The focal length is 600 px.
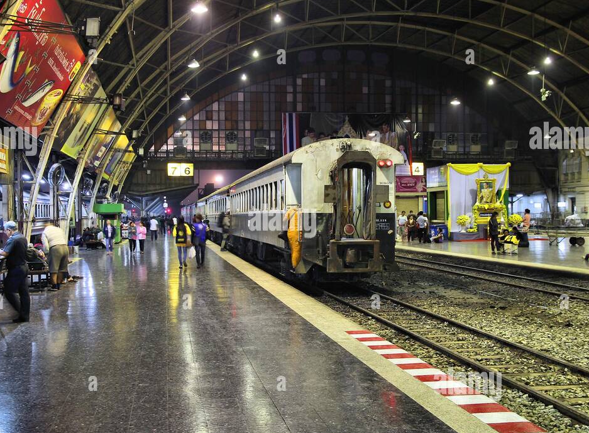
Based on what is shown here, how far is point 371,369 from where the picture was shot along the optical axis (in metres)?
6.53

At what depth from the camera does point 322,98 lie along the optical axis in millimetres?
52470

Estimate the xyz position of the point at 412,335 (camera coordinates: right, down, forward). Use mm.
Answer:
(1726, 1756, 8741)

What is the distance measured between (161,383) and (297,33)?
44.7 m

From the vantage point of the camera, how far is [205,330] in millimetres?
8861

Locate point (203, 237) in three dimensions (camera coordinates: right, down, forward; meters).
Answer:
(-2.99, 0.68, 19.51)

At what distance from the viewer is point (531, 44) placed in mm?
42076

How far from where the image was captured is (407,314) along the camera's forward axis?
36.5ft

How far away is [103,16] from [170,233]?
116ft

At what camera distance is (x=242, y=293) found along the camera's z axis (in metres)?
13.1

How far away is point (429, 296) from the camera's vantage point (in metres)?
13.5

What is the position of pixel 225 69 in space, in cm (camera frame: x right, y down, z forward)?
(-554, -1171, 4842)

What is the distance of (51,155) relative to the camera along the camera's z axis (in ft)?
79.9

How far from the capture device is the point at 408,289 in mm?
14788

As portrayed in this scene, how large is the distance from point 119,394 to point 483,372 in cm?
393

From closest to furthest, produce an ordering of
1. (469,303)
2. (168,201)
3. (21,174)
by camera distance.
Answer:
1. (469,303)
2. (21,174)
3. (168,201)

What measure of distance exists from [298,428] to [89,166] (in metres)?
28.7

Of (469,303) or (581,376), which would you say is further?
(469,303)

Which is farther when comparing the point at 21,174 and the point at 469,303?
the point at 21,174

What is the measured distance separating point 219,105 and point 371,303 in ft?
136

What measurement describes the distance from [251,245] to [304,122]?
79.0 feet

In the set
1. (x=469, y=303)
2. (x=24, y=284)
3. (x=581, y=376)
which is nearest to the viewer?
(x=581, y=376)

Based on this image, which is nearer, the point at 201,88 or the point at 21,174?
the point at 21,174
